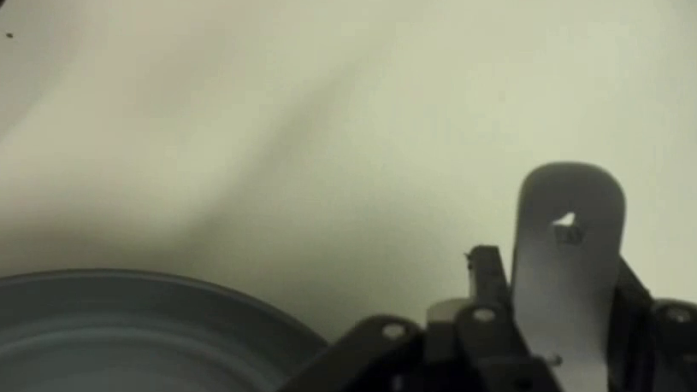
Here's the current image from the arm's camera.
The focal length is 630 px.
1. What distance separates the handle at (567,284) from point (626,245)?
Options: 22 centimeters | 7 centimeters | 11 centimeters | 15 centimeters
22 centimeters
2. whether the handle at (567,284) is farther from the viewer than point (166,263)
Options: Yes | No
No
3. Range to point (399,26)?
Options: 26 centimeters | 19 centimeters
26 centimeters
